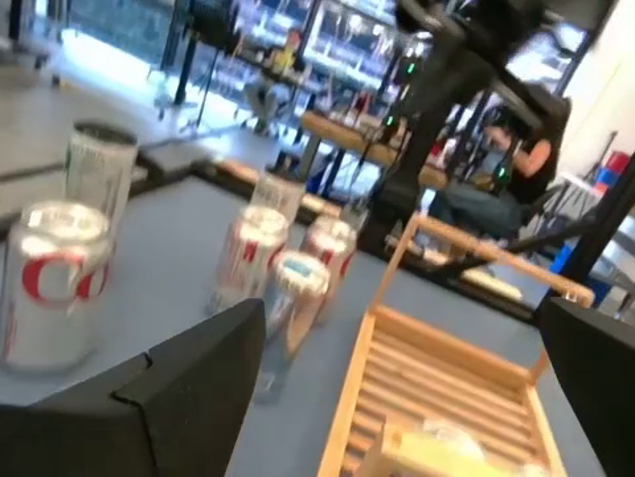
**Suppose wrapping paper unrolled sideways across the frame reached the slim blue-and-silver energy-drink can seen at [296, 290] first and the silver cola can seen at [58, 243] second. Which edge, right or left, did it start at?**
right

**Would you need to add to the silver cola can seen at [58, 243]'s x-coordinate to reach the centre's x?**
yes

